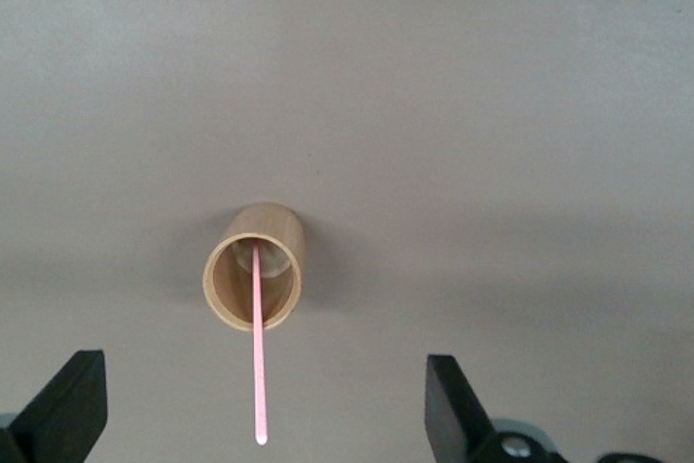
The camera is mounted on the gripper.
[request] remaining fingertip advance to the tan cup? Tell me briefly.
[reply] 0.313 meters in the pointing direction.
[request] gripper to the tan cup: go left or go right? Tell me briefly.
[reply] Left, judging by the image.
